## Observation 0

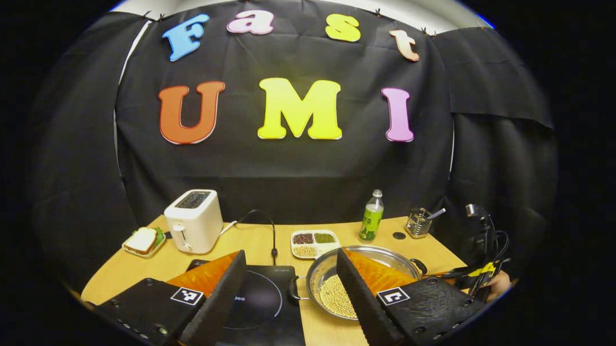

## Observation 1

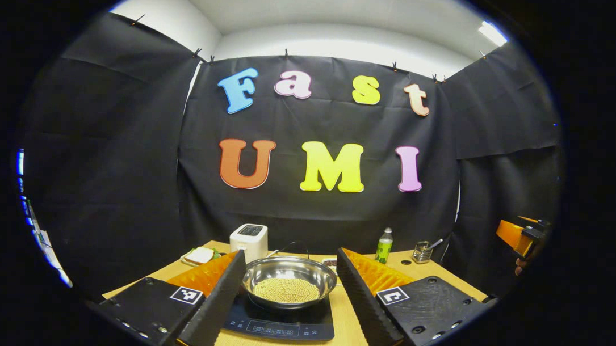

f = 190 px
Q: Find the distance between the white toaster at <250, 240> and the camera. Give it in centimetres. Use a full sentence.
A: The white toaster at <250, 240> lies at roughly 57.9 cm from the camera.
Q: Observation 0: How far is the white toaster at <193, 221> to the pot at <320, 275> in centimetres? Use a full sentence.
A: The 3D distance between the white toaster at <193, 221> and the pot at <320, 275> comes to 34.8 cm.
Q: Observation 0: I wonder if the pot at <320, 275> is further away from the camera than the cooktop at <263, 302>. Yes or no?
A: Yes
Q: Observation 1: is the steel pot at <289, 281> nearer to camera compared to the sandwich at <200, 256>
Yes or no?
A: Yes
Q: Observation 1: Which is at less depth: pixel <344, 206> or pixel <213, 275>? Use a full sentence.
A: Between pixel <344, 206> and pixel <213, 275>, the lens is nearest to pixel <213, 275>.
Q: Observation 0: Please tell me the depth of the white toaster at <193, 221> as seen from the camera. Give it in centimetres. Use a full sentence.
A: The white toaster at <193, 221> has a depth from the camera of 38.7 cm.
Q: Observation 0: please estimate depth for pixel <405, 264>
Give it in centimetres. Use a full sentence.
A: Looking through the camera, pixel <405, 264> is about 35.1 cm away.
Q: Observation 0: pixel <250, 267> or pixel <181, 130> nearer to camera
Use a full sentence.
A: Looking at pixel <250, 267> and pixel <181, 130>, what sits nearer the lens is pixel <250, 267>.
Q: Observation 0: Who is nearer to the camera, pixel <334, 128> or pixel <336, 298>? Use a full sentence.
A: Pixel <334, 128> and pixel <336, 298> differ in depth, and the closer of them is pixel <336, 298>.
